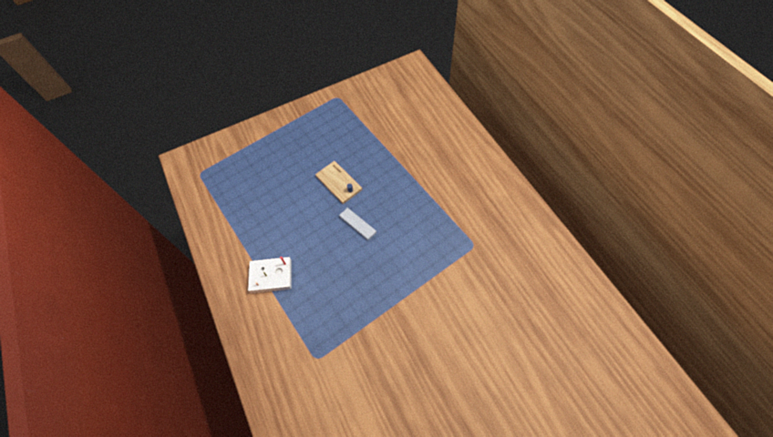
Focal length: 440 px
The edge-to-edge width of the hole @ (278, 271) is 0.017 m.
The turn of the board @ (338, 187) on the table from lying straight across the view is 49°.
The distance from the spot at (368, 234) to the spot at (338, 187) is 0.144 m.
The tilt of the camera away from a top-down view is 28°.
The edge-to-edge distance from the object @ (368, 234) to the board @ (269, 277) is 0.144 m.
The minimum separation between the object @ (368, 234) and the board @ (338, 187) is 0.019 m.
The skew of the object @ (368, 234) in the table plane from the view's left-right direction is 43°.
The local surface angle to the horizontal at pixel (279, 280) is 0°.
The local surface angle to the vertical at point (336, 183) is 90°.
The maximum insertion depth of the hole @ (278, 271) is 0.009 m.
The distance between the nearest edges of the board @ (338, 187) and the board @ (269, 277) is 0.173 m.
